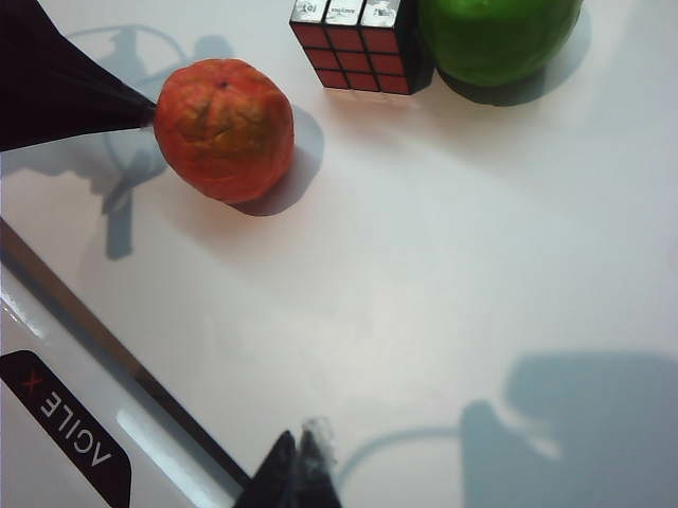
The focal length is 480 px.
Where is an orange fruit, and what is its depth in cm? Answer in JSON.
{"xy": [225, 127], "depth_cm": 23.2}
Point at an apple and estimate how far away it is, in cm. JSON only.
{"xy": [498, 36], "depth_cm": 21.4}
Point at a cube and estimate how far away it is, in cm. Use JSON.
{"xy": [360, 48], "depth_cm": 25.1}
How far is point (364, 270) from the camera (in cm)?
26.6
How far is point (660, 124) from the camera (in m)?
0.244
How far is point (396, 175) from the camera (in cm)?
27.5
